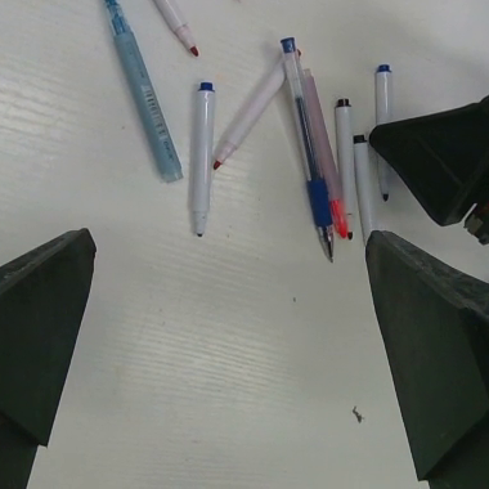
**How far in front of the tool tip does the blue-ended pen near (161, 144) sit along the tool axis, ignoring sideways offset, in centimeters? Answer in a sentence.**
The approach depth from the fingertips to the blue-ended pen near (161, 144) is about 10.2 cm.

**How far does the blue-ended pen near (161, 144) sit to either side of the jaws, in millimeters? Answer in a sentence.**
To line the gripper up with the blue-ended pen near (161, 144), it needs to move 40 mm to the left.

